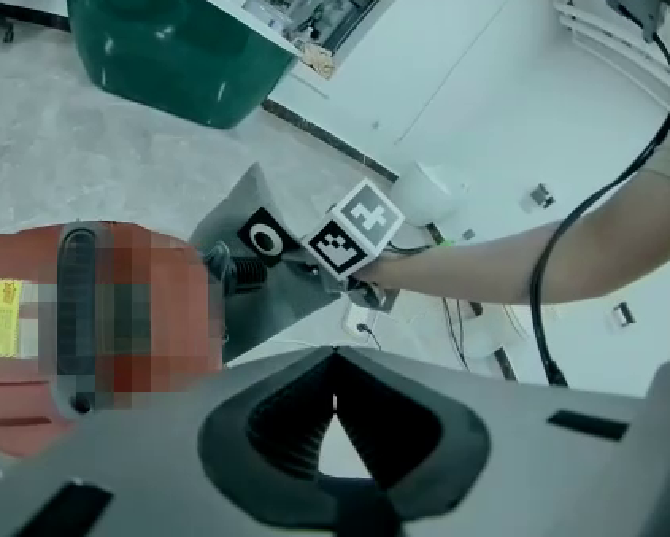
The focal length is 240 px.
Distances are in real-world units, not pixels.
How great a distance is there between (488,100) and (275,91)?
2.056 metres

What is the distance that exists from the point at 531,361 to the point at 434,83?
2436 millimetres

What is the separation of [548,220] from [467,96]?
1.336 metres

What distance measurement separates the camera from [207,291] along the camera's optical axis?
20.9 cm

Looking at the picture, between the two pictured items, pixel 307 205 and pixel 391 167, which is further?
pixel 391 167

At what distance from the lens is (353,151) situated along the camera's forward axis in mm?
2020

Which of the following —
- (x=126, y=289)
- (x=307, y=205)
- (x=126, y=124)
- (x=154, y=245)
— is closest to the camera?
(x=126, y=289)

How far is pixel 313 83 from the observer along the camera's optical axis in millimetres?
1410

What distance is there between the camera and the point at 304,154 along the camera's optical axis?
4.863 ft

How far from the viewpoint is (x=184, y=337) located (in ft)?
0.585

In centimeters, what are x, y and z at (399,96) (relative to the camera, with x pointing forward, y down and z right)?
(164.6, -141.0, 54.8)

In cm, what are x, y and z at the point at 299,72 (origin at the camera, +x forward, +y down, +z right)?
(131.2, -134.0, -24.4)

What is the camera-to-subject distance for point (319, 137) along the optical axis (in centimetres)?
181.5

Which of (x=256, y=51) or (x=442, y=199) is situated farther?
(x=442, y=199)

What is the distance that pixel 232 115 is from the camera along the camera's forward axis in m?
0.981

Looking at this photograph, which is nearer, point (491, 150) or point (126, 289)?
point (126, 289)

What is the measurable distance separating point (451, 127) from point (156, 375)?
2716 millimetres

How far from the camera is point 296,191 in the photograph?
3.931 ft

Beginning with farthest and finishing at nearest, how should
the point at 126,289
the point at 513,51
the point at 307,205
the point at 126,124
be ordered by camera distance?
1. the point at 513,51
2. the point at 307,205
3. the point at 126,124
4. the point at 126,289

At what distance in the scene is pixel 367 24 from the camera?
1.156 metres

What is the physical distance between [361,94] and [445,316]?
1.764 meters

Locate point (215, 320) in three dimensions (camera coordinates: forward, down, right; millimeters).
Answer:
(205, 49, -108)

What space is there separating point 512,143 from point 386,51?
55.41 inches
